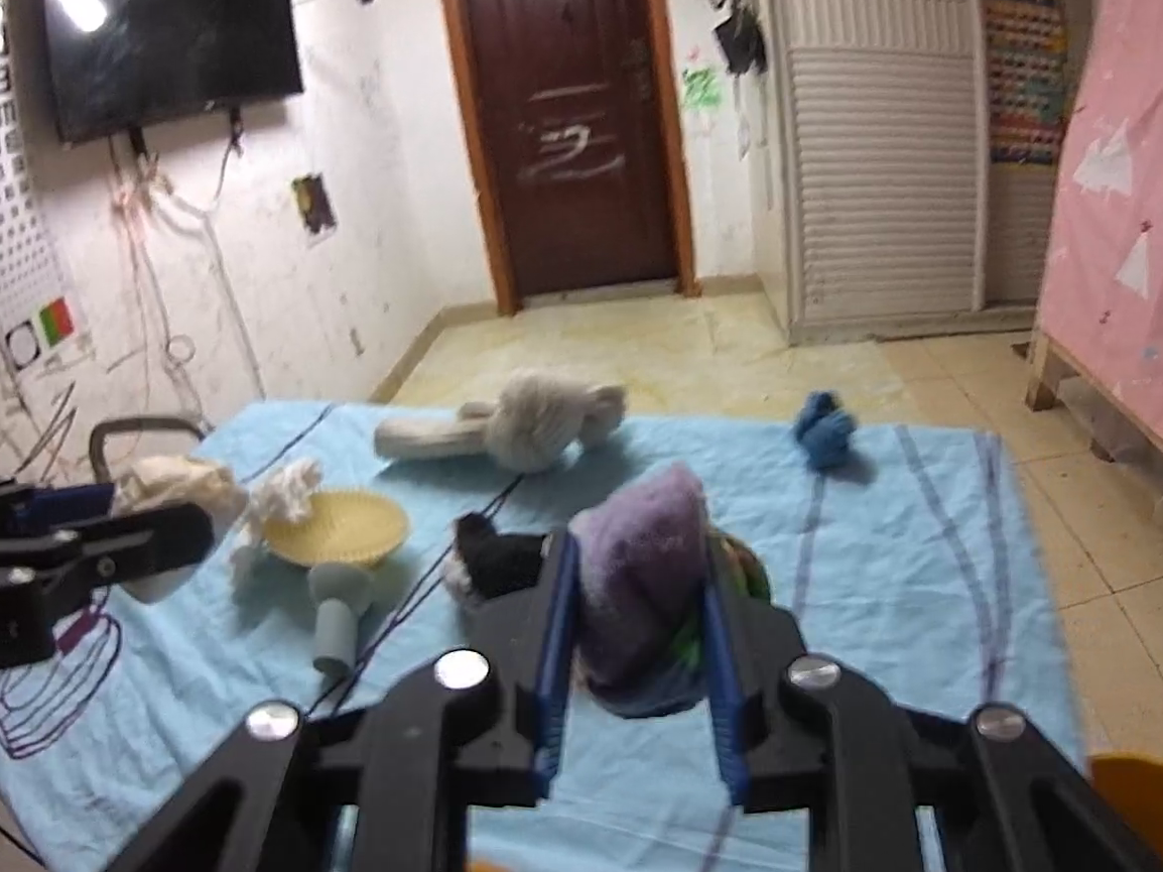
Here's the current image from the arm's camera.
I'd like to know the width of the purple rag at column 642, row 544. (in cm) Round it. Format: JSON
Answer: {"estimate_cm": 2}
Find the depth of the purple rag at column 642, row 544. (in cm) Round it. Format: JSON
Answer: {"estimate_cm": 11}
Compare the depth of the cloth at column 905, row 567 and the yellow bowl at column 351, row 526; which is closer to the camera? Format: JSON
Answer: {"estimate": "cloth"}
